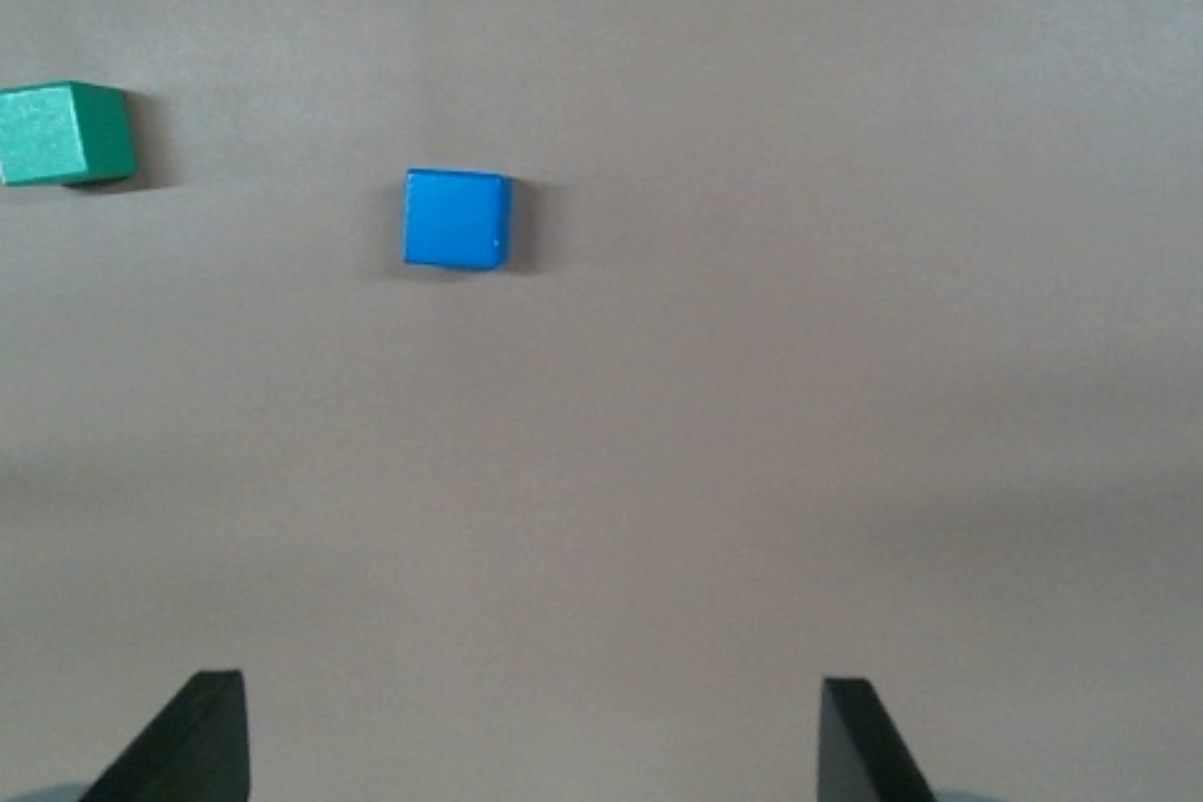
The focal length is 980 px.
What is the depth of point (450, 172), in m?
0.505
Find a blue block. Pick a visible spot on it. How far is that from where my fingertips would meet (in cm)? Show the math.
Where the fingertips would meet: pixel (544, 702), depth ≈ 16.4 cm
Blue block: pixel (460, 210), depth ≈ 50.3 cm
Ahead = object depth − fingertip depth = 50.3 − 16.4 = 33.9 cm
Right of the fingertips ≈ -6.6 cm
Down from the fingertips ≈ -13.0 cm
Distance = √(ahead² + right² + down²) = √(33.9² + (-6.6)² + (-13.0)²) = 36.9 cm
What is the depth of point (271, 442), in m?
0.581
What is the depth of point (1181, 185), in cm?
53.4
